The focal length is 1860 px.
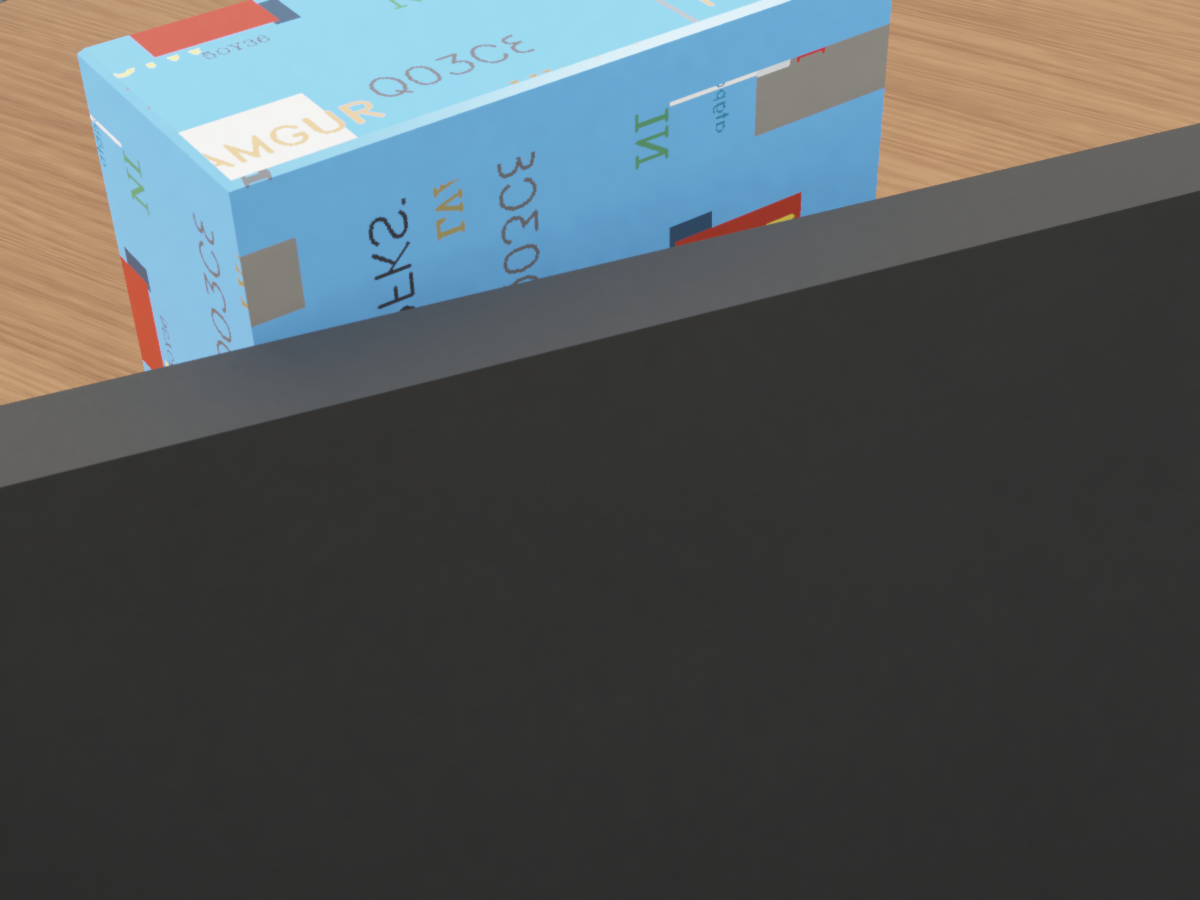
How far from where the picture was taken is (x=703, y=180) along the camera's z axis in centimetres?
23.2

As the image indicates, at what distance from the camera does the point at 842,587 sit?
0.236m

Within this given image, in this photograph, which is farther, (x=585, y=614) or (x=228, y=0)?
(x=228, y=0)

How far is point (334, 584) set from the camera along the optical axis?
20.3cm

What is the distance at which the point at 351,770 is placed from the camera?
0.221 meters

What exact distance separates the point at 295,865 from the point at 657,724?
0.048 meters

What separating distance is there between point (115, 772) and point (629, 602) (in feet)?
0.204

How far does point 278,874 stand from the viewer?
0.227 metres

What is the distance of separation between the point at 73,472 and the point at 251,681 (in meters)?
0.037

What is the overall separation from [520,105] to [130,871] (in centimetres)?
10.0

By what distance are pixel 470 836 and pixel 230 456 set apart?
72mm

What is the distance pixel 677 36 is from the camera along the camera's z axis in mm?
218

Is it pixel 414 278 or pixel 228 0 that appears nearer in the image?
pixel 414 278

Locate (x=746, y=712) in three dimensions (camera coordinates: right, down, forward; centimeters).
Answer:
(1.9, 3.4, 24.3)

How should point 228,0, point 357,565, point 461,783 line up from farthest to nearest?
point 228,0
point 461,783
point 357,565

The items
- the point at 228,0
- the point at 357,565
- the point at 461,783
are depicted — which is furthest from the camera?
the point at 228,0

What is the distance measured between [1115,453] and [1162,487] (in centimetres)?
1.2

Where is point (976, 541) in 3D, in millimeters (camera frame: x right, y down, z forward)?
(49, 12, 241)

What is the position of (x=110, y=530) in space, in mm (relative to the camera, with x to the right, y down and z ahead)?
(-49, 8, 188)

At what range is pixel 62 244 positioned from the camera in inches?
21.22

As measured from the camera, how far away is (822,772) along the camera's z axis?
0.843 feet

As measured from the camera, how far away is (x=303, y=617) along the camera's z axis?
0.204 m
